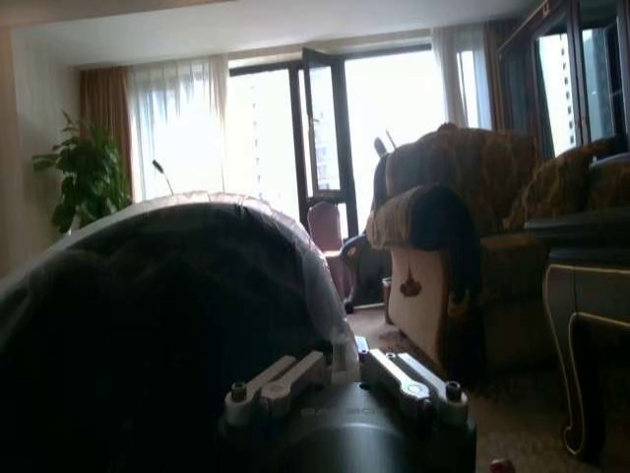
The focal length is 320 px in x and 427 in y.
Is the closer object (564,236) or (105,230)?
(105,230)

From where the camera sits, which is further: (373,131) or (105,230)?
(373,131)

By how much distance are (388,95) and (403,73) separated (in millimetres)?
288

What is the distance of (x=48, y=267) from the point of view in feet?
0.645

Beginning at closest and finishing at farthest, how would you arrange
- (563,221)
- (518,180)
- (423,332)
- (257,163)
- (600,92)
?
(563,221) → (423,332) → (518,180) → (600,92) → (257,163)

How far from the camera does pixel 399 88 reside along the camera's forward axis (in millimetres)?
4115

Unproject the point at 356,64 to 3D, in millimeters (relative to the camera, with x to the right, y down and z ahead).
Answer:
(499, -1709, 4102)

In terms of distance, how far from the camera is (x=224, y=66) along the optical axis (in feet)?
12.548

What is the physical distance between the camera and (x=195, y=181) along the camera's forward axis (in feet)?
12.124

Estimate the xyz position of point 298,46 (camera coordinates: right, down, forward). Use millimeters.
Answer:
(-234, -1777, 3877)

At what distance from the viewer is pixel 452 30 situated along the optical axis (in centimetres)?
392.7

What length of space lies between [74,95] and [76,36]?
62.6 centimetres

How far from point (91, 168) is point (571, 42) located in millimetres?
4431

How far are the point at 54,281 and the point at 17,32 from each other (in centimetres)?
399.0

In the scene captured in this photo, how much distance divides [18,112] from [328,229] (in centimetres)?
303.7

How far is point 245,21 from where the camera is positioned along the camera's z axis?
10.662 feet

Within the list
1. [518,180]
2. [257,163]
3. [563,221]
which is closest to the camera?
[563,221]

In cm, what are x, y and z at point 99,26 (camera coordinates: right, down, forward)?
(-205.2, -152.1, 298.8)

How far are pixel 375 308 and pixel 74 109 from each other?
360.9 centimetres

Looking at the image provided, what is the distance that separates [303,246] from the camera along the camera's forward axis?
0.811 feet

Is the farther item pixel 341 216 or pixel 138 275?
pixel 341 216

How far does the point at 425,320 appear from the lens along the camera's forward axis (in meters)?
1.471

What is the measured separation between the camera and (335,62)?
4.058 metres
